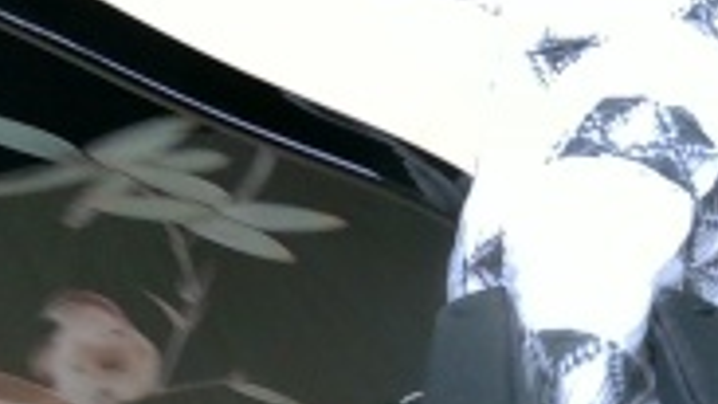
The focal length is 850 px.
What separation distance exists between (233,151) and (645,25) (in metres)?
0.068

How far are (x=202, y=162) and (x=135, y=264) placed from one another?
25 millimetres

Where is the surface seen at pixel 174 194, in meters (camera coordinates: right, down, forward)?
(-0.029, -0.001, 0.143)

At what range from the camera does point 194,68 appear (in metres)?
0.136

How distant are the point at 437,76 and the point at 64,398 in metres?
0.328

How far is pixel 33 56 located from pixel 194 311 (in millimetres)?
51

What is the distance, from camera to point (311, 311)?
0.158m

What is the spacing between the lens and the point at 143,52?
0.133 m

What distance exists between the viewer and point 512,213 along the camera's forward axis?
0.086m

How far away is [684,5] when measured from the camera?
0.095 m

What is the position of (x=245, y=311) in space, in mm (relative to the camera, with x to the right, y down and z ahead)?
(-20, 20, 158)

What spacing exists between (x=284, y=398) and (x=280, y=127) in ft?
0.204

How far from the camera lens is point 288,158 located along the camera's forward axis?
0.138 meters

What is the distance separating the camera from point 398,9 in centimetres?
49.8

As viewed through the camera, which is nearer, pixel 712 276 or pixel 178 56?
pixel 712 276

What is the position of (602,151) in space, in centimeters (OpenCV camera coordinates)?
(2.6, -0.5, 8.8)

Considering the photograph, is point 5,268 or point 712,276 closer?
point 712,276

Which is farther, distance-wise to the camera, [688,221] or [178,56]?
[178,56]

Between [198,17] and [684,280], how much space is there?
1.437 feet

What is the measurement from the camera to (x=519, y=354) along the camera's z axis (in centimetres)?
8.0

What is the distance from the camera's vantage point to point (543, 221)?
84mm
